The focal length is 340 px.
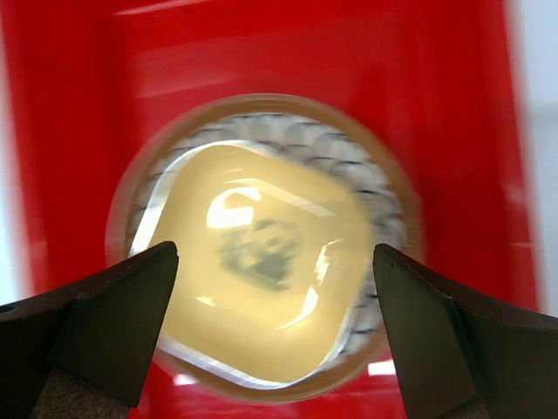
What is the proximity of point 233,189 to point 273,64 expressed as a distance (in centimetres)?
10.5

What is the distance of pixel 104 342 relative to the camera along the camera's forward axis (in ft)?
0.300

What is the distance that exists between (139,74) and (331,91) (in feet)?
0.504

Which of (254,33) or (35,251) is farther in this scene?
(254,33)

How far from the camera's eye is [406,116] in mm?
254

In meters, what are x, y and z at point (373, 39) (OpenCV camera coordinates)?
(0.065, -0.125, 0.254)

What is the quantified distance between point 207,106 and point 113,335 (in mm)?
172

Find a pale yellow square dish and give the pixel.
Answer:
(261, 271)

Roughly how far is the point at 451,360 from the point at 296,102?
0.184 m

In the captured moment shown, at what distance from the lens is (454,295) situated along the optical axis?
0.087 meters

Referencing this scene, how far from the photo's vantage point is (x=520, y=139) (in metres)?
0.179

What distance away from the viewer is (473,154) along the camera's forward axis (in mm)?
215

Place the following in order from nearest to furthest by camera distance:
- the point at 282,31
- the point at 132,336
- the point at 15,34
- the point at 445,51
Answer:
the point at 132,336 → the point at 15,34 → the point at 445,51 → the point at 282,31

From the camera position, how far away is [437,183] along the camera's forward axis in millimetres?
253

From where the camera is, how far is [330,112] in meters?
0.224

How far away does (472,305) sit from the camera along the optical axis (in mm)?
80

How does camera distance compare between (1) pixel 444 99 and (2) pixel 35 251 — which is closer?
(2) pixel 35 251

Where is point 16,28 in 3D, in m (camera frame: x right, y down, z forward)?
(-0.160, -0.105, 0.200)
